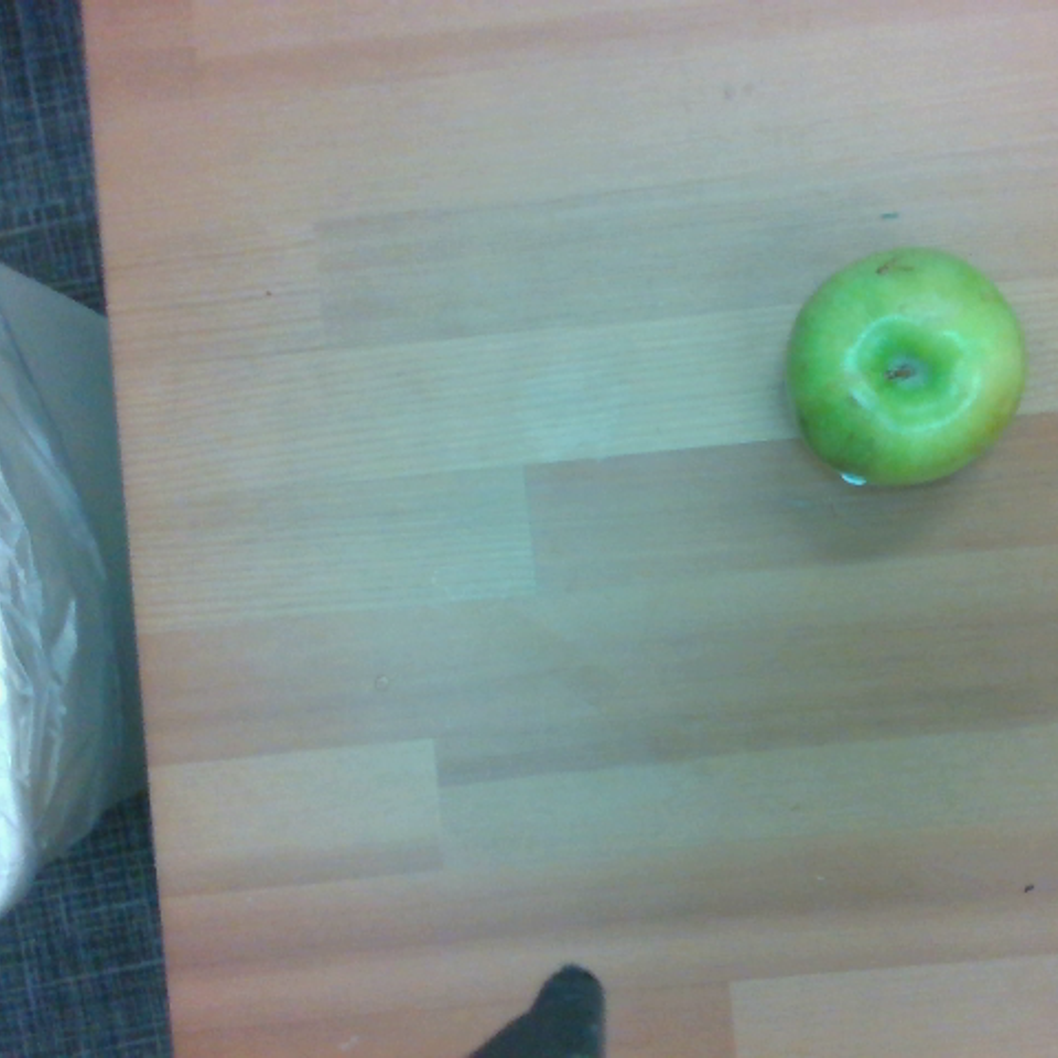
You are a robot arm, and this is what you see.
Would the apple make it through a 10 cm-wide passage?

Yes.

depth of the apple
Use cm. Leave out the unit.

36.1

